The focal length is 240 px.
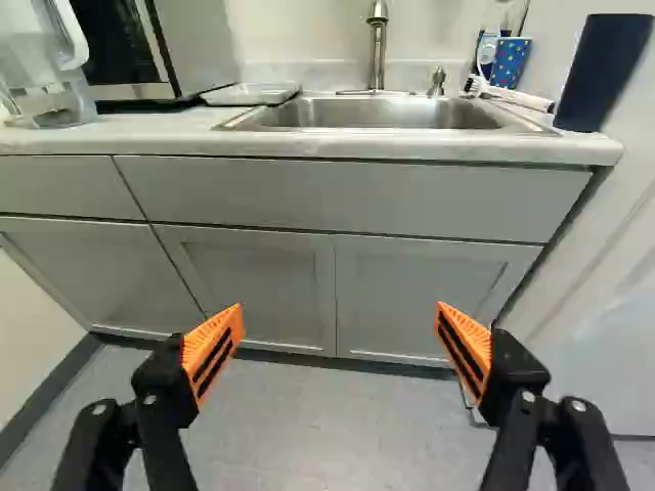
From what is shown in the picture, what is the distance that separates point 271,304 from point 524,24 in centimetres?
111.2

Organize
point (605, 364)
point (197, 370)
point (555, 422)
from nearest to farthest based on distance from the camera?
point (555, 422) → point (197, 370) → point (605, 364)

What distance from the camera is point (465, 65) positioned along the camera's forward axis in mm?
791

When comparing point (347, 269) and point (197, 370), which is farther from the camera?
point (347, 269)

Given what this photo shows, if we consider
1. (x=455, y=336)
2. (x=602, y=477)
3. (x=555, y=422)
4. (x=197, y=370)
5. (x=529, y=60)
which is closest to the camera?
(x=602, y=477)

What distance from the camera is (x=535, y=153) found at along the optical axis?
1.317 feet

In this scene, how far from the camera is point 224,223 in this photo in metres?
0.56

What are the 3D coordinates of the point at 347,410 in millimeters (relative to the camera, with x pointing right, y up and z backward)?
(35, -535, -837)

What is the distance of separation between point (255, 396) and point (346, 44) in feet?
4.13

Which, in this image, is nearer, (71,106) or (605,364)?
(605,364)

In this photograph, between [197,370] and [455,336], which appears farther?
[455,336]

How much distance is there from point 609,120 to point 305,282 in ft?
2.27

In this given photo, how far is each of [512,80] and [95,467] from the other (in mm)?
1015

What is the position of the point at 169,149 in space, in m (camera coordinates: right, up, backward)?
(-0.321, 0.202, -0.462)

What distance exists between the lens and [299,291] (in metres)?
0.69

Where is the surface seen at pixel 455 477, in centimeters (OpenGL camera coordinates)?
(34.8, -65.2, -70.2)

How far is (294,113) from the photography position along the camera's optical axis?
2.461 ft

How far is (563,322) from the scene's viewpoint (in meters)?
0.47

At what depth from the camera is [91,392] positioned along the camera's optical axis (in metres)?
0.86

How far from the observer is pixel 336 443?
30.22 inches

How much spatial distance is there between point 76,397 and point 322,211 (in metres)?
1.15

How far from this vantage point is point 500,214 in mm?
477

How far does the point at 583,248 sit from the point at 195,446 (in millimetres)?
1133
